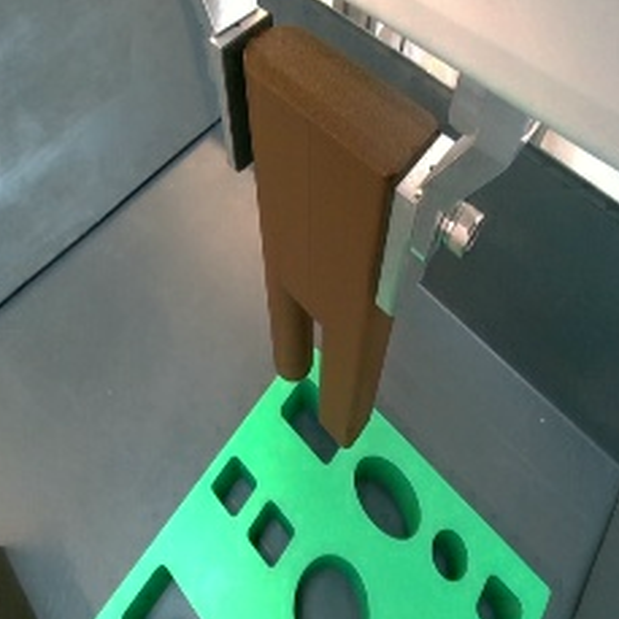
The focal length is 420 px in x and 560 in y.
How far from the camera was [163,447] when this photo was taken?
383 millimetres

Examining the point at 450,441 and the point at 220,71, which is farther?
the point at 450,441

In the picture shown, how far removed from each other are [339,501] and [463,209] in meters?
0.25

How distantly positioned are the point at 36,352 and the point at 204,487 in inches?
8.99

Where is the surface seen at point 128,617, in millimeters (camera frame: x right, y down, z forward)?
(-128, 164, 296)

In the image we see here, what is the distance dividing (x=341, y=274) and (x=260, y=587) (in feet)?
0.74

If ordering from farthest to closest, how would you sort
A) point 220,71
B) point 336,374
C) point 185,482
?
point 185,482 > point 336,374 > point 220,71

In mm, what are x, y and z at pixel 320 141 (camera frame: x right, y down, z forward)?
(3, -35, 118)

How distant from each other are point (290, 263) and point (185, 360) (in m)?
0.28

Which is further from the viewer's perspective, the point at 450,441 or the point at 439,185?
the point at 450,441

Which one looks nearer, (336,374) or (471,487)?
(336,374)

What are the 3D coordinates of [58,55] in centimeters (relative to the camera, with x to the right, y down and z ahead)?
(-27.8, -21.1, 44.8)

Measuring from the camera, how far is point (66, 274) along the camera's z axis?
1.490 feet

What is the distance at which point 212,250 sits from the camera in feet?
1.55

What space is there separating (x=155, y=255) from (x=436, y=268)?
0.31 m

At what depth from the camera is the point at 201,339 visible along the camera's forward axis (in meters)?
0.43

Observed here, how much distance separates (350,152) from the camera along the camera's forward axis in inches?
4.36

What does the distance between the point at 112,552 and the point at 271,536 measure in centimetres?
13.3

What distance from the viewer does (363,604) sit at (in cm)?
31.2

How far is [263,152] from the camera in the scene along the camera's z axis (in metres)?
0.14

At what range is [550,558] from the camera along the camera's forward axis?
0.36 metres

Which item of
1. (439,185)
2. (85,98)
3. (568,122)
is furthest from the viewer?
(85,98)

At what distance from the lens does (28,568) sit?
0.34m
